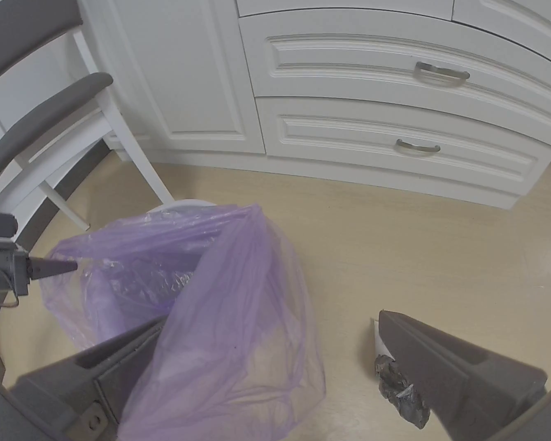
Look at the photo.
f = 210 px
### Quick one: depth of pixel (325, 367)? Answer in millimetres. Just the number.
353

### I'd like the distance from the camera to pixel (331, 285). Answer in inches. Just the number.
17.6

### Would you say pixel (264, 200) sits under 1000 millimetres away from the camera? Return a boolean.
true

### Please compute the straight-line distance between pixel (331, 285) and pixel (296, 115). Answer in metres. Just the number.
0.399

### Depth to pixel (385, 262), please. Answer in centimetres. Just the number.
45.5

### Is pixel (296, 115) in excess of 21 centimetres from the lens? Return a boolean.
true

